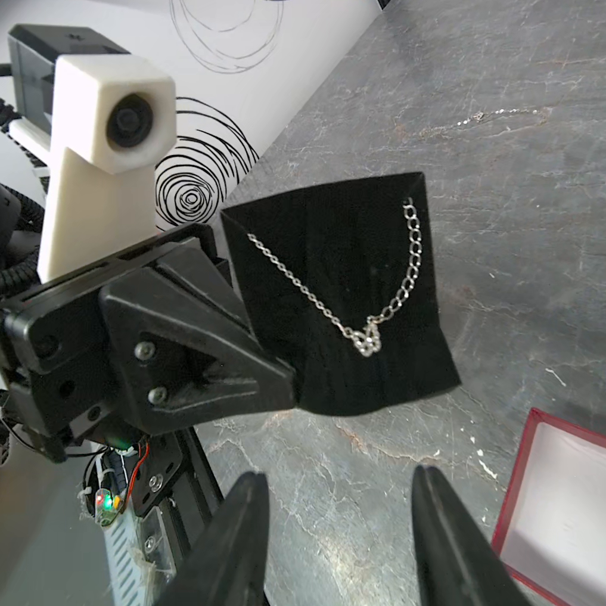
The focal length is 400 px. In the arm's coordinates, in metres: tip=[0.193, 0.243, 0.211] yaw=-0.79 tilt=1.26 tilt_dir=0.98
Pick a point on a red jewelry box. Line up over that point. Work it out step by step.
Red jewelry box: pixel (597, 533)
Where the gripper would land: (530, 580)
Offset right in the picture ~ 0.041 m
Offset up in the picture ~ 0.017 m
Picture right, in the arm's axes = (cos(yaw), sin(yaw)) = (cos(-0.79), sin(-0.79)) = (0.704, -0.710)
Picture up, in the arm's axes = (-sin(yaw), cos(yaw)) = (0.710, 0.704)
Move = offset right * picture right + offset up * picture up = 0.041 * (0.704, -0.710) + 0.017 * (0.710, 0.704) = (0.041, -0.017) m
Goal = tip + move = (0.193, 0.243) + (0.041, -0.017) = (0.234, 0.226) m
Distance to move = sqrt(0.041**2 + (-0.017)**2) = 0.044 m
Lined up before the move (within 0.02 m)? 0.044 >= 0.02, so no
